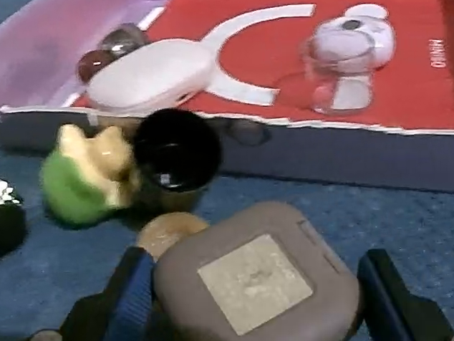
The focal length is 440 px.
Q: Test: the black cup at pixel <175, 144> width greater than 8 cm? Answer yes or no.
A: No.
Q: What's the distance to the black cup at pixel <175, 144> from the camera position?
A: 17.9 cm.
